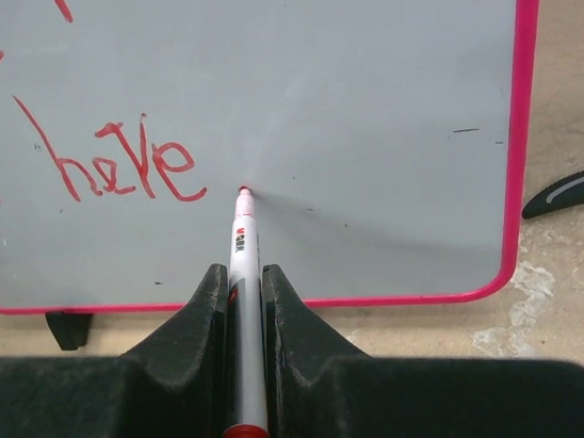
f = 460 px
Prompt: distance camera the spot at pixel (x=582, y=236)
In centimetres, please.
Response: 25.7 centimetres

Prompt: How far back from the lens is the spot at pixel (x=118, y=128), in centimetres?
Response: 19.4 centimetres

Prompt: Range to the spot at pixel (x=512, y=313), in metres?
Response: 0.252 metres

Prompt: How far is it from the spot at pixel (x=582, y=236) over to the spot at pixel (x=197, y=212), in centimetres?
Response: 20.3 centimetres

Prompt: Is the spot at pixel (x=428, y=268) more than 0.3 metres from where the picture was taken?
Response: No

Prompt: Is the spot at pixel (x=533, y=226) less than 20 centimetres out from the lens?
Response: No

